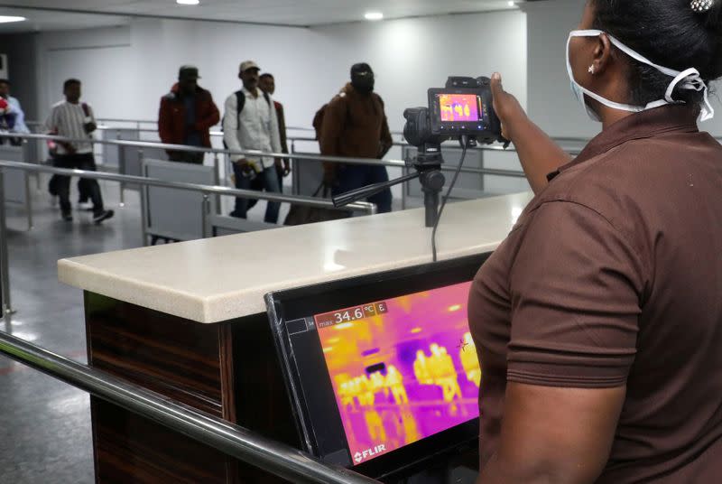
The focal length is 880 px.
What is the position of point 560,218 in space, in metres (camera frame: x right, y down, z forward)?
(0.20, -0.02, 0.87)

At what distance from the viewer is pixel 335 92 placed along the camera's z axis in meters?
13.5

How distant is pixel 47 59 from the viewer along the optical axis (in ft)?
60.9

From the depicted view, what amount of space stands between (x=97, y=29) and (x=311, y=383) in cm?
1712

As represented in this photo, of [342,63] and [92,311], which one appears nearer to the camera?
[92,311]

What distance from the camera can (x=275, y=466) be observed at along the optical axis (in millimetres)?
1057

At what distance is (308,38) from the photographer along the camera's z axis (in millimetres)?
13852

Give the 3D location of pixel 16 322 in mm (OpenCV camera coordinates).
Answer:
(-1935, 454, 4930)

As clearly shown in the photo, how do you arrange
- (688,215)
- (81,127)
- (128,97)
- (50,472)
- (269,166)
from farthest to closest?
(128,97), (81,127), (269,166), (50,472), (688,215)

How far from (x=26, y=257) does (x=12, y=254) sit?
8.6 inches

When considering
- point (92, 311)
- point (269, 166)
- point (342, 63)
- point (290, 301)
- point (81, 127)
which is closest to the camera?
point (290, 301)

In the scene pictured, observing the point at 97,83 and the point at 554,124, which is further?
the point at 97,83

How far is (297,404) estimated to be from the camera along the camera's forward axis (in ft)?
4.36

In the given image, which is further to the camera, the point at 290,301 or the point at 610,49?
the point at 290,301

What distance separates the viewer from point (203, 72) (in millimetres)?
15023

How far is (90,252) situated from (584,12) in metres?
6.57

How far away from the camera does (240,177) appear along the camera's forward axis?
24.0 feet

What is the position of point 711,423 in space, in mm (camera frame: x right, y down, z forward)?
(389, 201, 974)

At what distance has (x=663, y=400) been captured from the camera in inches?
36.5

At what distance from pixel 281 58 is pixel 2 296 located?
32.9 feet

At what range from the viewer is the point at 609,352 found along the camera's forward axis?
2.76 ft

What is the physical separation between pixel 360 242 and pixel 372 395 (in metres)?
0.41

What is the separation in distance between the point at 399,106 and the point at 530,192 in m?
9.97
